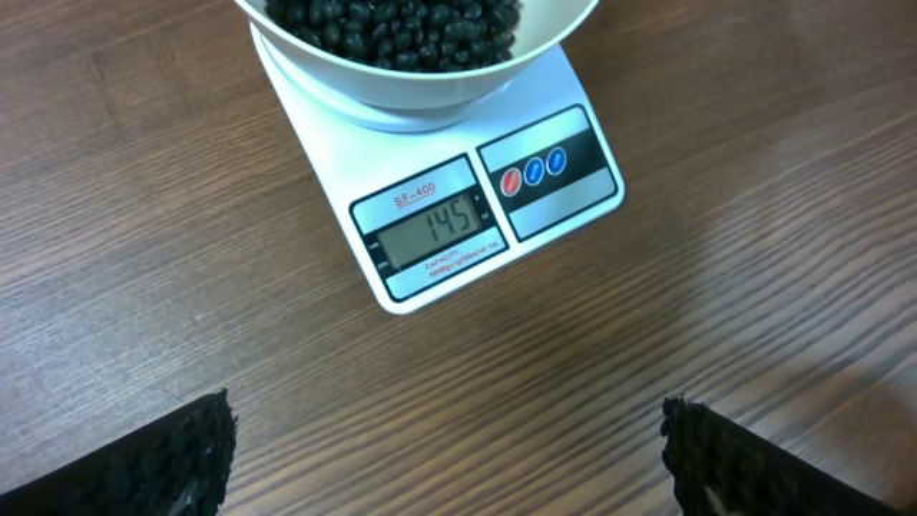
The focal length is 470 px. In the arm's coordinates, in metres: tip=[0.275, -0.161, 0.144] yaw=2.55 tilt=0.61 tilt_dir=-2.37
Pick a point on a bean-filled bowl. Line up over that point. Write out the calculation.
Bean-filled bowl: pixel (409, 55)
Going straight down, the gripper lands at: (415, 361)
Gap right in the picture ≈ -0.009 m
Gap up in the picture ≈ 0.137 m
Picture right, in the arm's axes = (cos(yaw), sin(yaw)) = (cos(2.55), sin(2.55)) = (-0.830, 0.558)
Picture up, in the arm's axes = (-sin(yaw), cos(yaw)) = (-0.558, -0.830)
Move = gap right × picture right + gap up × picture up = -0.009 × (-0.830, 0.558) + 0.137 × (-0.558, -0.830) = (-0.069, -0.119) m
Target = tip + move = (0.275, -0.161) + (-0.069, -0.119) = (0.206, -0.280) m
Length of the move = √((-0.069)² + (-0.119)²) = 0.138 m
Lined up to begin with (within 0.02 m)? 0.138 ≥ 0.02, so no
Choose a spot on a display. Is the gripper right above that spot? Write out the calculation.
Display: pixel (440, 224)
Going straight down, the gripper lands at: (415, 361)
Gap right in the picture ≈ 0.010 m
Gap up in the picture ≈ 0.071 m
Picture right, in the arm's axes = (cos(yaw), sin(yaw)) = (cos(2.55), sin(2.55)) = (-0.830, 0.558)
Picture up, in the arm's axes = (-sin(yaw), cos(yaw)) = (-0.558, -0.830)
Move = gap right × picture right + gap up × picture up = 0.010 × (-0.830, 0.558) + 0.071 × (-0.558, -0.830) = (-0.048, -0.053) m
Target = tip + move = (0.275, -0.161) + (-0.048, -0.053) = (0.227, -0.214) m
Length of the move = √((-0.048)² + (-0.053)²) = 0.072 m
Lined up (within 0.02 m)? 0.072 ≥ 0.02, so no
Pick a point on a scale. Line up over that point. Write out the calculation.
Scale: pixel (463, 184)
Going straight down, the gripper lands at: (415, 361)
Gap right in the picture ≈ 0.022 m
Gap up in the picture ≈ 0.092 m
Picture right, in the arm's axes = (cos(yaw), sin(yaw)) = (cos(2.55), sin(2.55)) = (-0.830, 0.558)
Picture up, in the arm's axes = (-sin(yaw), cos(yaw)) = (-0.558, -0.830)
Move = gap right × picture right + gap up × picture up = 0.022 × (-0.830, 0.558) + 0.092 × (-0.558, -0.830) = (-0.070, -0.064) m
Target = tip + move = (0.275, -0.161) + (-0.070, -0.064) = (0.205, -0.225) m
Length of the move = √((-0.070)² + (-0.064)²) = 0.095 m
Lined up to begin with (within 0.02 m)? 0.095 ≥ 0.02, so no
